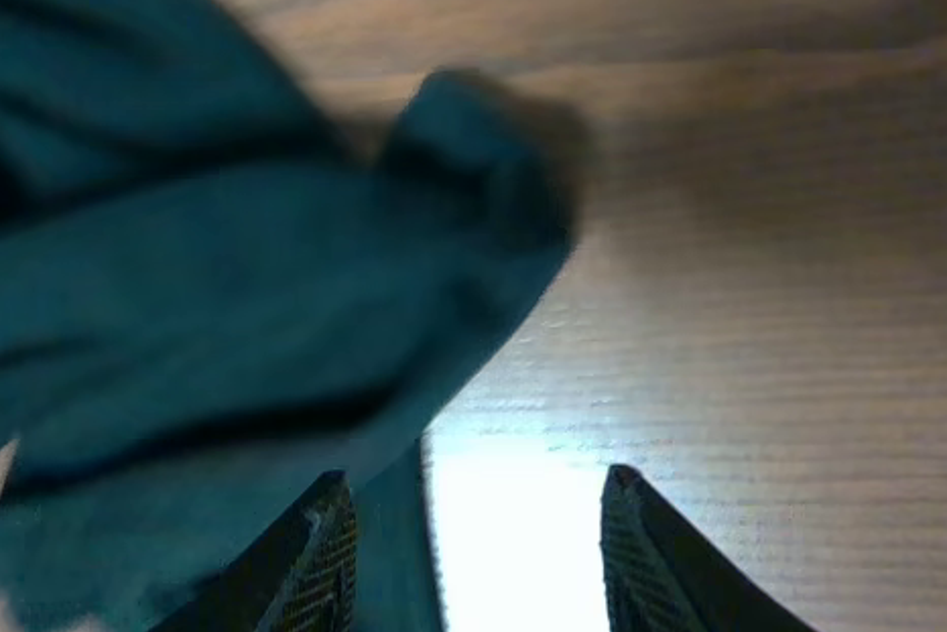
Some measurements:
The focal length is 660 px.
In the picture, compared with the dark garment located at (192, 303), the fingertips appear lower.
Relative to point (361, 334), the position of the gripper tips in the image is lower.
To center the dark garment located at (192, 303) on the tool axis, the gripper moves 0.094 m left and 0.026 m down.
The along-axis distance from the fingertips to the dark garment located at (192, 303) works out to 0.123 m.
